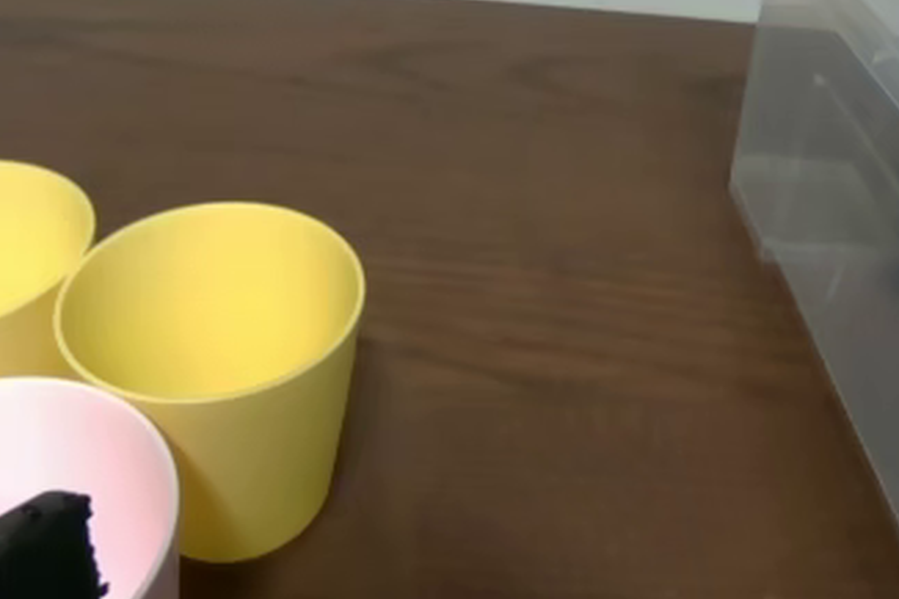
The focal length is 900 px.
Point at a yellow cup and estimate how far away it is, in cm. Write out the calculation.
Location: (213, 299)
Edges: (157, 215), (324, 495)
Size in the image = √((324 − 157)² + (495 − 215)²) = 326 px
Real size ≈ 9.5 cm
Depth = focal length × real size / size in the image = 900 × 9.5 / 326 = 26.2 cm
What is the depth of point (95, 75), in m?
0.478
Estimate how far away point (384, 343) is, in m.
0.342
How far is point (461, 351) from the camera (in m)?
0.344
